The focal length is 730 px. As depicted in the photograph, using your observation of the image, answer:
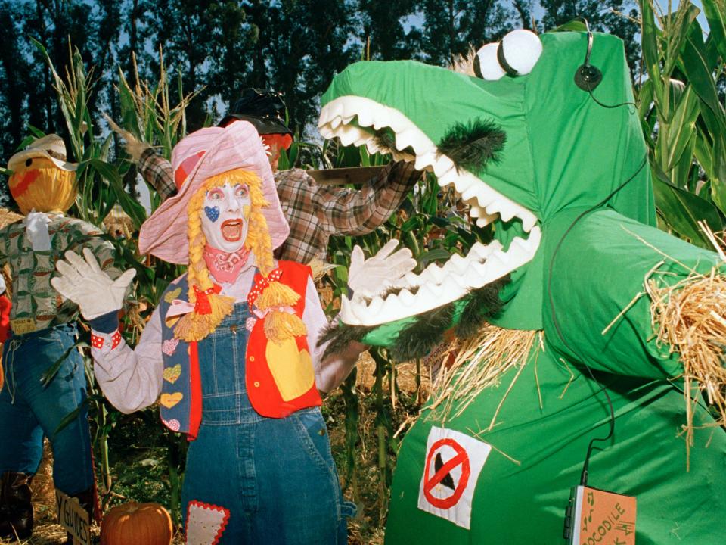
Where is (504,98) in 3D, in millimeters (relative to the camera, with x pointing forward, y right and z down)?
(1204, 232, -287)

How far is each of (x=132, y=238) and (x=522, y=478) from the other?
6.65ft

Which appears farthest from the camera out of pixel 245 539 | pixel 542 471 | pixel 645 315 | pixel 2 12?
pixel 2 12

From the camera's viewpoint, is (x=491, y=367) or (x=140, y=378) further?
(x=140, y=378)

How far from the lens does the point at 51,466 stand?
337cm

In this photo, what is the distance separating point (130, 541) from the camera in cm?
203

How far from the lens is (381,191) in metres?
1.65

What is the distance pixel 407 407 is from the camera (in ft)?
12.5

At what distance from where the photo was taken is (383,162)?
2707 mm

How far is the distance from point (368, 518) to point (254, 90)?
1562 mm

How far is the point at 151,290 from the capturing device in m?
2.45

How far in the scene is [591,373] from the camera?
1100 millimetres

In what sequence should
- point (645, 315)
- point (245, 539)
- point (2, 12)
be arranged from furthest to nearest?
point (2, 12) > point (245, 539) > point (645, 315)

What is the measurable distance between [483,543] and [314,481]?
41cm

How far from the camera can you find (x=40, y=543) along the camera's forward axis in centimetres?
276

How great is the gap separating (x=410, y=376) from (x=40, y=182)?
273cm

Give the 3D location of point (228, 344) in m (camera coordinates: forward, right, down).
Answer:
(1.51, -0.28, 0.15)

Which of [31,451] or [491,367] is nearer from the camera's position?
[491,367]

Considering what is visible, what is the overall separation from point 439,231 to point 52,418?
1848 mm

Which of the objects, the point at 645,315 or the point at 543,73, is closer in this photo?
the point at 645,315

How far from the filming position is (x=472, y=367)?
4.07ft

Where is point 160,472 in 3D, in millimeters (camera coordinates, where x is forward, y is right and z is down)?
(3338, -924, 913)

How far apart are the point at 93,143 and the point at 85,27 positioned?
8.71 metres
